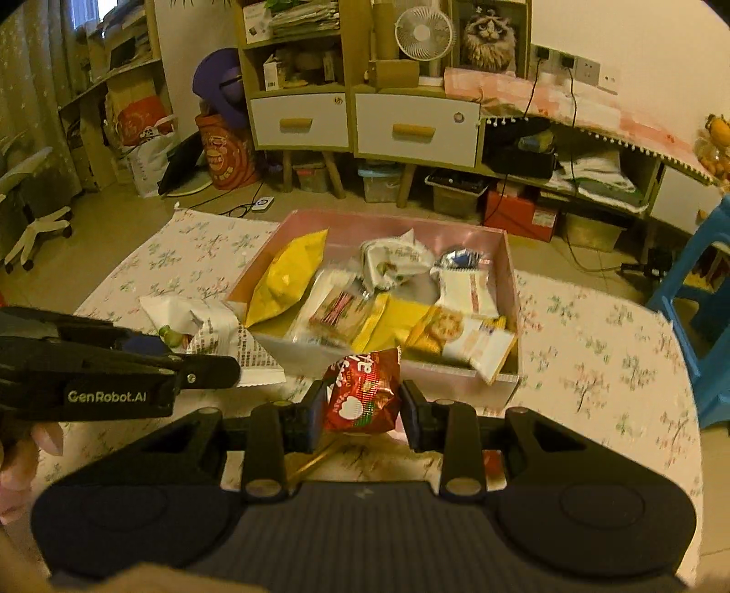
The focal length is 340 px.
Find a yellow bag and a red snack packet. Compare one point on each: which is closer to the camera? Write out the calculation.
Yellow bag: pixel (288, 278), depth ≈ 30.0 cm
Red snack packet: pixel (363, 392), depth ≈ 13.4 cm
Compare the depths: 13.4 < 30.0
Answer: red snack packet
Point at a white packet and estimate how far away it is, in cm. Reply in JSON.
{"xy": [201, 324], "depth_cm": 17.3}
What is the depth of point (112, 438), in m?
0.237
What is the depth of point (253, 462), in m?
0.065
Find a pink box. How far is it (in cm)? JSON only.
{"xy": [503, 267], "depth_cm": 32.9}
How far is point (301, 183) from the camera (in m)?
1.208
